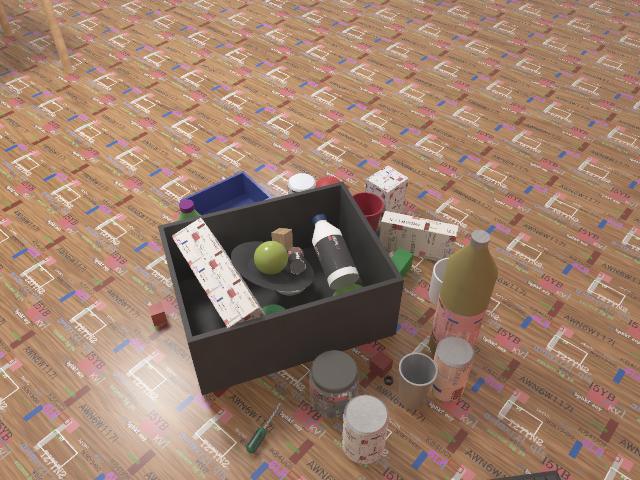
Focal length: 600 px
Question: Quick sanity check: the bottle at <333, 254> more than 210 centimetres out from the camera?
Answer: no

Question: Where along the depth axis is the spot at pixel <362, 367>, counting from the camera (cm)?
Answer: 116.0 centimetres

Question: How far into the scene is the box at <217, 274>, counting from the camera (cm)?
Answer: 105.6 centimetres

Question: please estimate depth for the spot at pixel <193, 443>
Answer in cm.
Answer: 105.1 centimetres

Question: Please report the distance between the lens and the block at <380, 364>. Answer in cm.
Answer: 112.8 centimetres

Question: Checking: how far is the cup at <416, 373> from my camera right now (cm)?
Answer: 109.7 centimetres

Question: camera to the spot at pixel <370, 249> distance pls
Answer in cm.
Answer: 120.2 centimetres

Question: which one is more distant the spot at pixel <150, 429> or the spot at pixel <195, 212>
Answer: the spot at pixel <195, 212>

